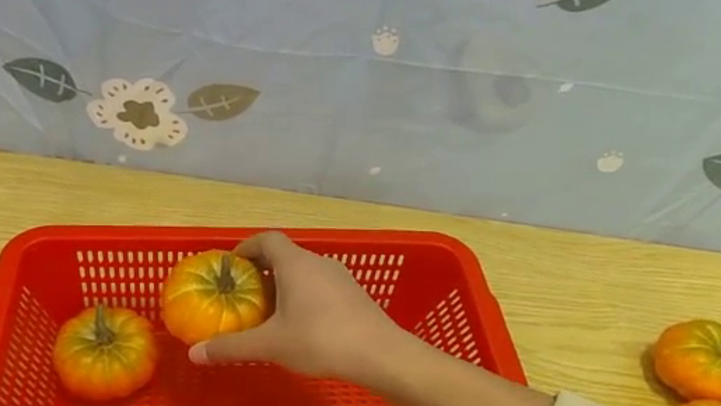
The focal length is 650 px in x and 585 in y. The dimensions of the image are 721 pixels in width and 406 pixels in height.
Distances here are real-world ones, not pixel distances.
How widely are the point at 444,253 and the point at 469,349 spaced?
0.083 metres

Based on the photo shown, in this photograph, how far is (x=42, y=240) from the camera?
1.420ft

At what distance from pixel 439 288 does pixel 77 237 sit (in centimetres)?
27.5

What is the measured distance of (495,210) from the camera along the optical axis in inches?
27.35

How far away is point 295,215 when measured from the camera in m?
0.634

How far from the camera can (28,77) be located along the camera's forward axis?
0.568 meters

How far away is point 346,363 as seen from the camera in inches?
13.64

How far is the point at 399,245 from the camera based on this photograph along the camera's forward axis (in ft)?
1.670

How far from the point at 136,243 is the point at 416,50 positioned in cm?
28.2

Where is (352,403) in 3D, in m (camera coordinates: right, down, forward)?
(-0.005, 0.175, 0.506)

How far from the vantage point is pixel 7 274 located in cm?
40.3

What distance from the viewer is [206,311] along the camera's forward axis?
40.2 centimetres

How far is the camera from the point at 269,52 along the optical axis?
55.6 centimetres

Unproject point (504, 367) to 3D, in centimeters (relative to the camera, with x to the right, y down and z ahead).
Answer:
(9.4, 12.1, 44.2)

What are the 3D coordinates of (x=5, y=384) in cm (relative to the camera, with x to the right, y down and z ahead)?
(-22.1, 12.5, 36.9)
